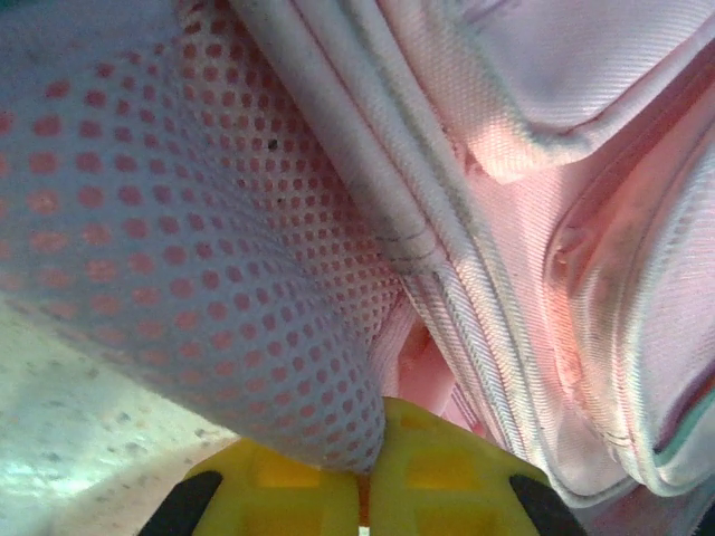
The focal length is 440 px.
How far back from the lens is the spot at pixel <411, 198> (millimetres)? It's roughly 71 millimetres from the lens.
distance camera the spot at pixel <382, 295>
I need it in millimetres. Estimated at 85 millimetres.
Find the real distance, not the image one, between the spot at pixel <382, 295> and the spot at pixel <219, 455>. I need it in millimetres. Somewhere around 40 millimetres.
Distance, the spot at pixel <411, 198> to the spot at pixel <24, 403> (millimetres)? The distance is about 95 millimetres.
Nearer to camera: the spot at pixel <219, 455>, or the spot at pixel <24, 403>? Looks like the spot at pixel <219, 455>.
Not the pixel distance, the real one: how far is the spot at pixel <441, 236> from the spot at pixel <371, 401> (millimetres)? It's about 29 millimetres.
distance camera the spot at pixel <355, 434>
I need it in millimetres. 65 millimetres, roughly.
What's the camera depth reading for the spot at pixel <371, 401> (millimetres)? 67 millimetres or so.
